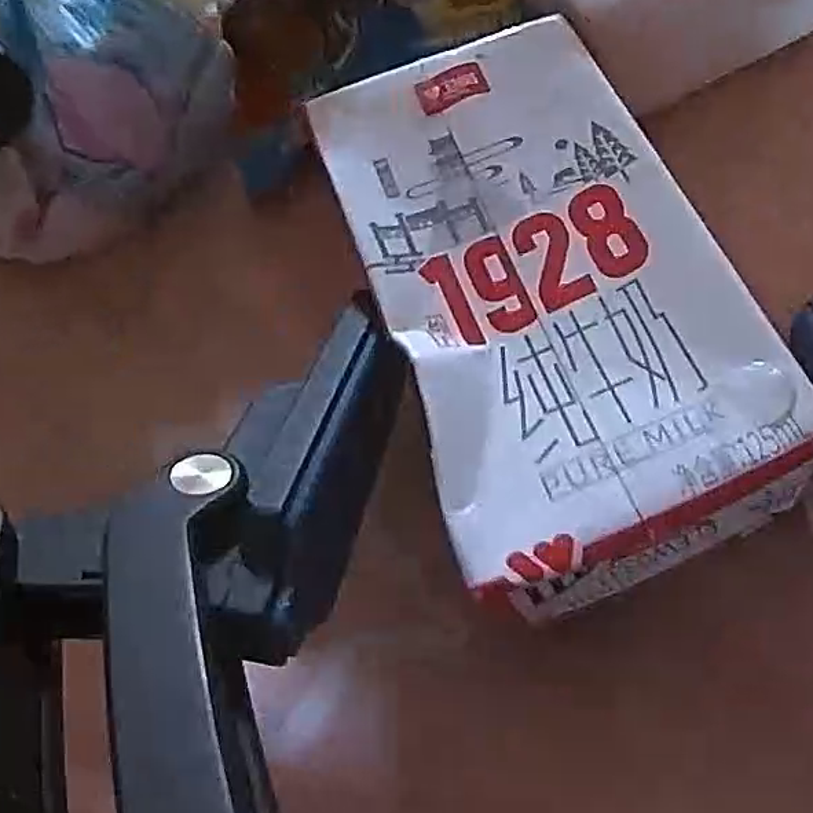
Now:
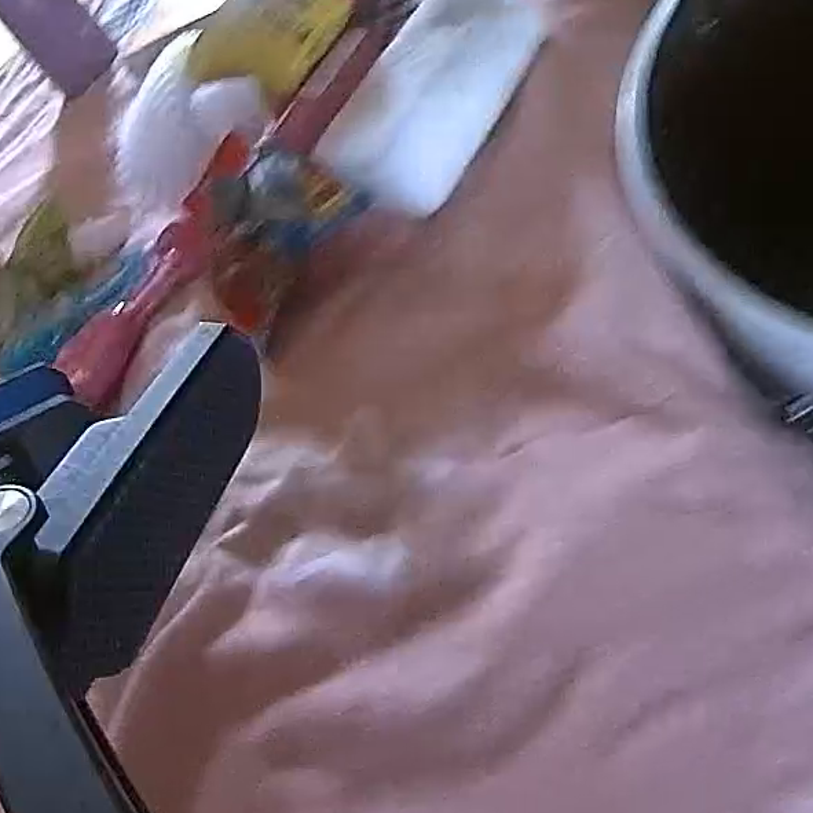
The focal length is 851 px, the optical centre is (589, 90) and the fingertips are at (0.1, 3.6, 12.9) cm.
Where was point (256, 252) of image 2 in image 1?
[320, 19]
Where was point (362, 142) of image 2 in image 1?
out of view
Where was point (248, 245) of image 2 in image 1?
[311, 5]
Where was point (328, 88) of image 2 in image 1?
out of view
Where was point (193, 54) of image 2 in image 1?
out of view
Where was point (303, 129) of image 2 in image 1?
out of view
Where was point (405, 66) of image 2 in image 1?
out of view
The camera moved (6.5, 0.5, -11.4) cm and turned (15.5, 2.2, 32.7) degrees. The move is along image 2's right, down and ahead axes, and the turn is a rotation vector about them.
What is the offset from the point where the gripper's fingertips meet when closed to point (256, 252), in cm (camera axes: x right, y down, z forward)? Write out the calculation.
Match in image 1: (320, 19)
Lens distortion: large, but it mostly cancels out here
Corrected for the turn = (320, 19) rotated by (-15.5, -2.2, -32.7) degrees = (345, 416)
Parallax in y = 416 − 252 = 164 px
Pixels from centre = 416 − 90 = 326 px
Depth = (focal length × move down − pixels from centre × move ahead) ÷ parallax = (851 × 0.5 − 326 × (-11.4)) ÷ 164 = (425.5 − (-3716.4)) ÷ 164 = 4141.9 ÷ 164 = 25.3 cm
Right of the camera ≈ -10.6 cm
Down from the camera ≈ 5.2 cm
From the fingertips = (right, down, depth) − fingertips = (-10.6, 5.2, 25.3) − (0.1, 3.6, 12.9) = (-10.7, 1.6, 12.4) cm
Between the fingers? no
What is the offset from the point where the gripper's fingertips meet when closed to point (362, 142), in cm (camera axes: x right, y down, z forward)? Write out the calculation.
Match in image 1: out of view, so can't triangulate
Estimated depth ≈ 26.1 cm
Right of the camera ≈ -7.2 cm
Down from the camera ≈ 1.6 cm
From the fingertips = (right, down, depth) − fingertips = (-7.2, 1.6, 26.1) − (0.1, 3.6, 12.9) = (-7.3, -2.0, 13.2) cm
Between the fingers? no
